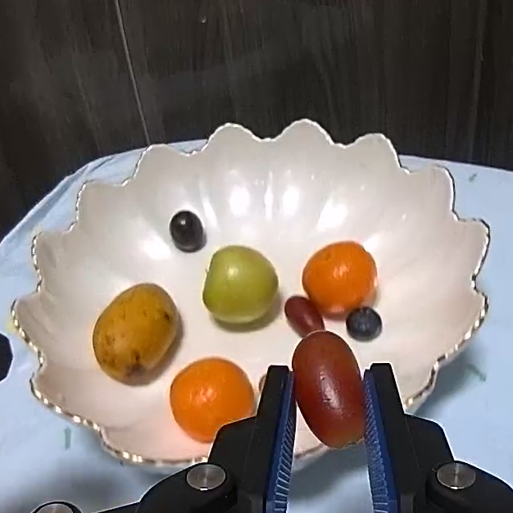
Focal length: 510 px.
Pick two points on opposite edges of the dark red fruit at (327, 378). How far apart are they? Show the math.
Real span: about 3.0 cm
Endpoints: (321, 330), (337, 448)
Span in the image = sqrt((337 - 321)^2 + (448 - 330)^2) = 119 px
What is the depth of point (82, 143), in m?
0.54
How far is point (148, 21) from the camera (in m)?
0.48
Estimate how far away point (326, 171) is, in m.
0.38
